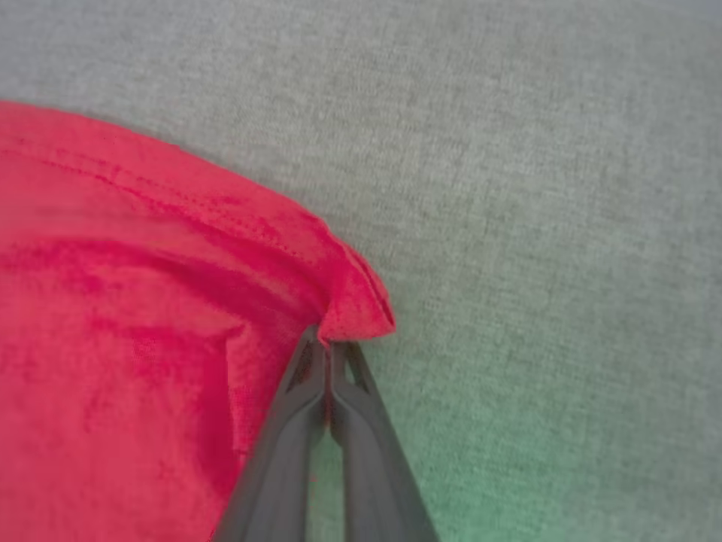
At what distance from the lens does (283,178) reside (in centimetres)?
12.2

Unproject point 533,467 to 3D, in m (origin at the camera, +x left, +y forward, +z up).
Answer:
(-0.051, 0.116, -0.059)

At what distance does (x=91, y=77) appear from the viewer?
0.124 m

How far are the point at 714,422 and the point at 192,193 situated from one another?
17.8 cm

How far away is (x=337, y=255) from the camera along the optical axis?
0.108 meters

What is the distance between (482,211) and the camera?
0.124 m

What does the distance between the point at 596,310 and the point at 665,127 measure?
71mm

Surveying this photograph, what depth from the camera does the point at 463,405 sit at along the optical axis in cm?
11.6

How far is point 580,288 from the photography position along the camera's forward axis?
0.123m

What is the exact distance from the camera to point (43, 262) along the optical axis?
0.366 feet

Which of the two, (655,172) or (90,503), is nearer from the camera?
(90,503)

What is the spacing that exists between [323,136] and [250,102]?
0.028 metres

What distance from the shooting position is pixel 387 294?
108 millimetres

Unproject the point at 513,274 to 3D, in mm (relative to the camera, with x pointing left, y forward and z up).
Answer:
(-47, 122, -1)

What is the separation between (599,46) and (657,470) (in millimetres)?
143

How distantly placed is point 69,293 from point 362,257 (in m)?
0.096

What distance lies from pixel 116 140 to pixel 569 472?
0.178 metres

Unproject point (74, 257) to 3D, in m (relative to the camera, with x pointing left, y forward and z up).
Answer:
(0.093, 0.112, 0.004)

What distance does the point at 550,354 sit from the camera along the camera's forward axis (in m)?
0.119

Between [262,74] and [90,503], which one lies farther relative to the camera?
[262,74]
